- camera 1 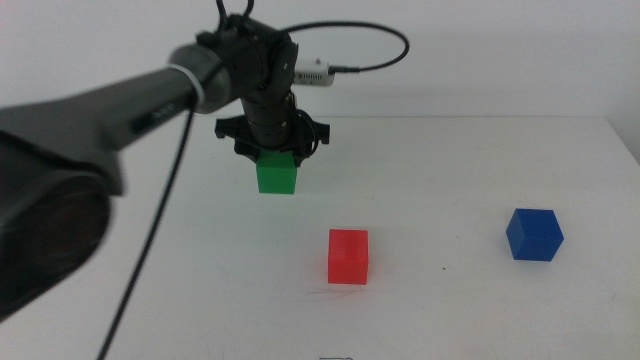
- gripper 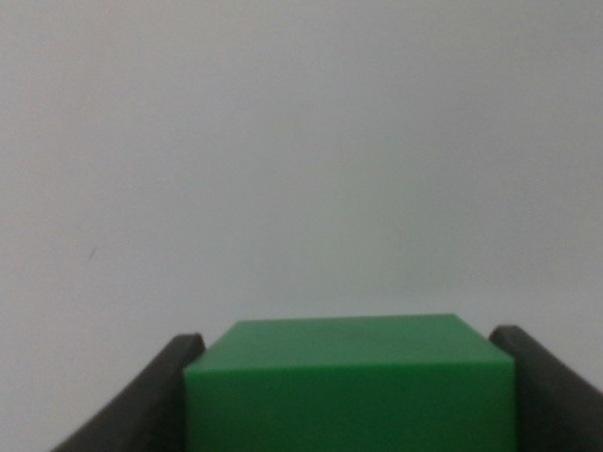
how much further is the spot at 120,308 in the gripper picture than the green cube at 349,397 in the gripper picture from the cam about 4 inches
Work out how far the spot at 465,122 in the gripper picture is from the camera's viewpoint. about 7 inches
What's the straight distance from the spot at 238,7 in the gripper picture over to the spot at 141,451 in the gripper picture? about 6 inches
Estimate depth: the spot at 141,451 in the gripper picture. about 3 inches
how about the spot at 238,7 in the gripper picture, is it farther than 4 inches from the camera yes
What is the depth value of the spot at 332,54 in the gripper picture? about 7 inches
